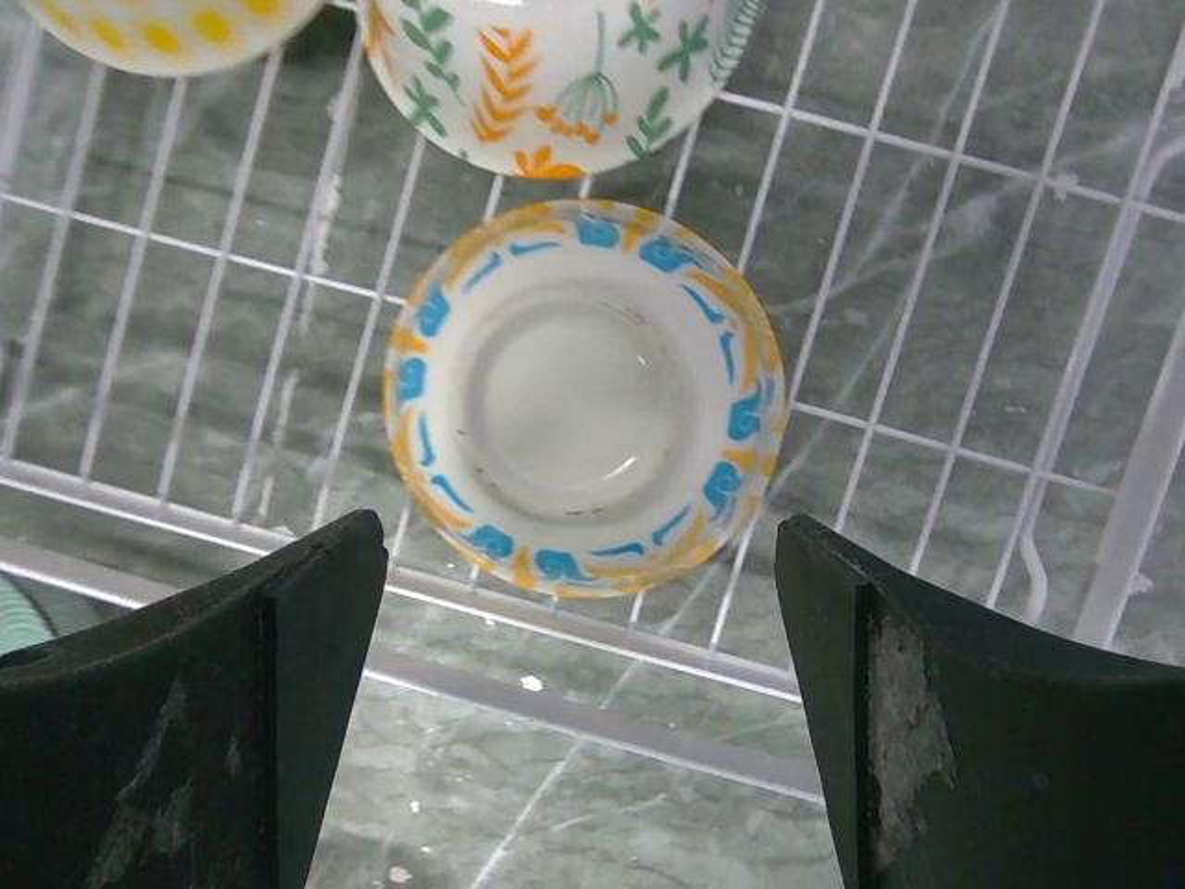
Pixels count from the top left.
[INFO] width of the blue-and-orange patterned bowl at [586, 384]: 10.4 cm
